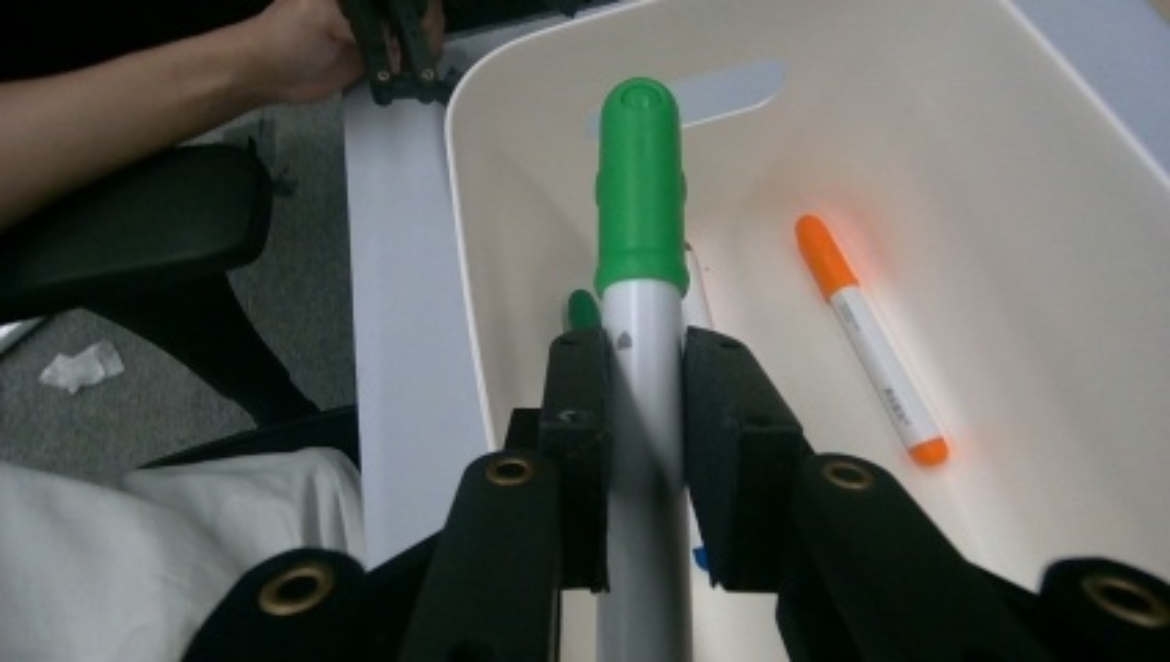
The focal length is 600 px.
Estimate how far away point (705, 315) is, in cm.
30.4
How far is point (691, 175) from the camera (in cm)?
28.1
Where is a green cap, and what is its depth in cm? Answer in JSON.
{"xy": [638, 175], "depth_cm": 11.4}
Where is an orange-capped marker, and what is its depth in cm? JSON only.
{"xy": [920, 434], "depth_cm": 25.7}
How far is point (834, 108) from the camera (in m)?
0.257
